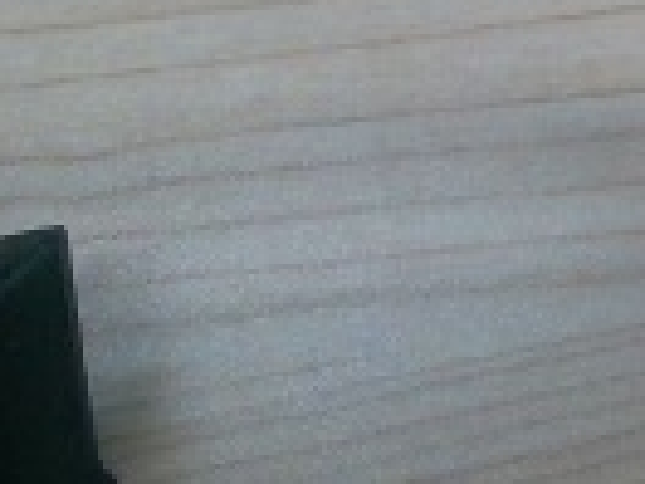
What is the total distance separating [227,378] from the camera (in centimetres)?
11.6

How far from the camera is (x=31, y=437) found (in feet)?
0.277

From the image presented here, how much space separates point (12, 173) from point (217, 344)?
0.033m

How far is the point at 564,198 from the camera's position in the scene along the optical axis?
11.8 cm

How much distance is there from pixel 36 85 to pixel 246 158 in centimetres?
2.8

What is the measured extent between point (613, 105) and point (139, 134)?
56 millimetres

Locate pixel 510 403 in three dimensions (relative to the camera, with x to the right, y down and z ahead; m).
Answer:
(0.020, 0.017, 0.110)

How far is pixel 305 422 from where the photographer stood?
0.113m

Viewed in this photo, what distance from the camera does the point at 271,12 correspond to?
0.440 feet

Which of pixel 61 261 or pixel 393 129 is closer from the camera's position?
pixel 61 261

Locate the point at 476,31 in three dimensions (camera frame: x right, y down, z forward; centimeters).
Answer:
(1.9, -2.6, 12.9)

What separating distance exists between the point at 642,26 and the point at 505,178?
2.7cm

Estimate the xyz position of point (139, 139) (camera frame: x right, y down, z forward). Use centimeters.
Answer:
(-2.1, -1.2, 13.0)

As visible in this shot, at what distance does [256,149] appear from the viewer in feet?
0.416

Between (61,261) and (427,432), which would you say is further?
(427,432)

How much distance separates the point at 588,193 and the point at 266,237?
37mm

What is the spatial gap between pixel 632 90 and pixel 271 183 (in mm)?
44

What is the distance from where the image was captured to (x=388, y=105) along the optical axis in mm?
127

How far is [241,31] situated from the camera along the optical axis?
0.438 ft

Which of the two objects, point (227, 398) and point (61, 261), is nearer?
point (61, 261)

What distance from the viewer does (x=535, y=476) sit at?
10.7 cm
